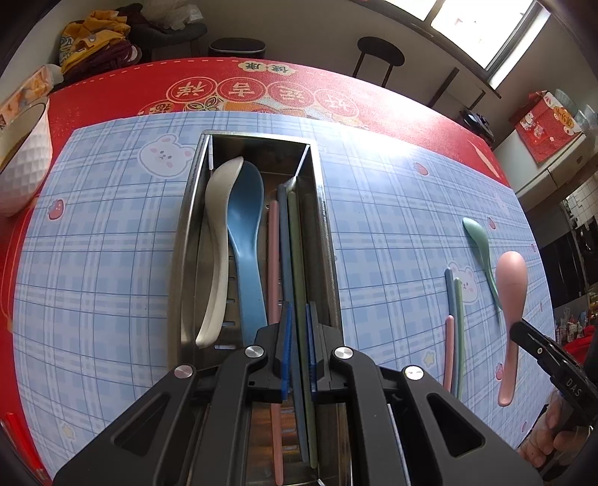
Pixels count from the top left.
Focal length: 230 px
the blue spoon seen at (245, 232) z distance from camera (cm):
15.9
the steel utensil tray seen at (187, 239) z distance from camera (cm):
12.2
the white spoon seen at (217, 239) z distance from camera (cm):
14.9
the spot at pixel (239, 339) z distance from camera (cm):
14.3
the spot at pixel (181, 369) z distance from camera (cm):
6.4
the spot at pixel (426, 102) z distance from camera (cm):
107.8
